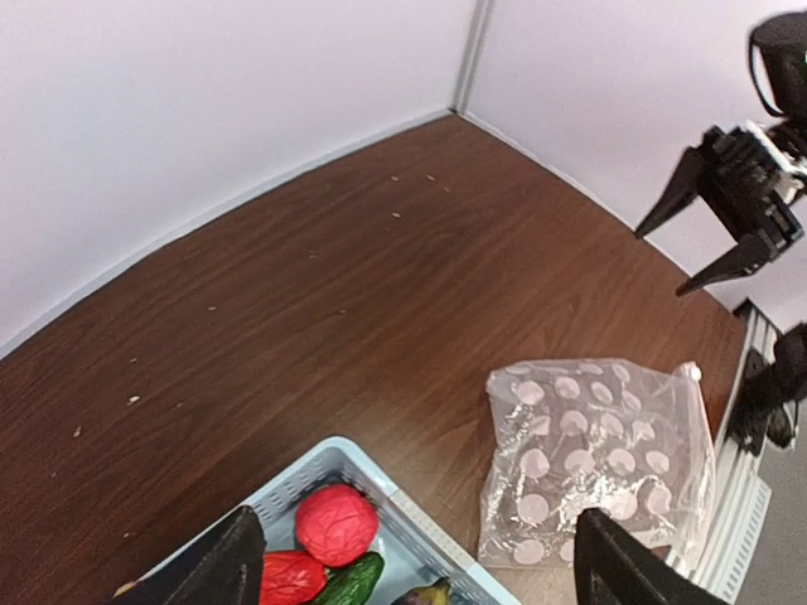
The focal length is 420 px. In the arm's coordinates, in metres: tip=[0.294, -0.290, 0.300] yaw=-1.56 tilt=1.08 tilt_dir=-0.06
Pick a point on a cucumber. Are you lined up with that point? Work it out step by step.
Cucumber: at (351, 585)
Spot straight below the gripper: (372, 573)
Gap right in the image ≈ -0.016 m
Gap up in the image ≈ -0.012 m
Image right, in the arm's axes = (cos(yaw), sin(yaw)) = (cos(-1.56), sin(-1.56)) = (0.011, -1.000)
Image up, in the arm's axes = (-sin(yaw), cos(yaw)) = (1.000, 0.011)
Move = gap right × image right + gap up × image up = -0.016 × (0.011, -1.000) + (-0.012) × (1.000, 0.011) = (-0.012, 0.016) m
Goal = tip + move = (0.294, -0.290) + (-0.012, 0.016) = (0.282, -0.274) m
Distance to move = √((-0.012)² + 0.016²) = 0.02000 m
Lined up (within 0.02 m)? 0.02000 ≥ 0.02, so no
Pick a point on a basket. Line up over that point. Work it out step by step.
Basket: at (419, 551)
Spot straight below the gripper: (372, 573)
Gap right in the image ≈ 0.038 m
Gap up in the image ≈ 0.021 m
Image right, in the arm's axes = (cos(yaw), sin(yaw)) = (cos(-1.56), sin(-1.56)) = (0.011, -1.000)
Image up, in the arm's axes = (-sin(yaw), cos(yaw)) = (1.000, 0.011)
Move = gap right × image right + gap up × image up = 0.038 × (0.011, -1.000) + 0.021 × (1.000, 0.011) = (0.021, -0.038) m
Goal = tip + move = (0.294, -0.290) + (0.021, -0.038) = (0.315, -0.328) m
Distance to move = √(0.021² + (-0.038)²) = 0.043 m
Already lined up (within 0.02 m)? 0.043 ≥ 0.02, so no
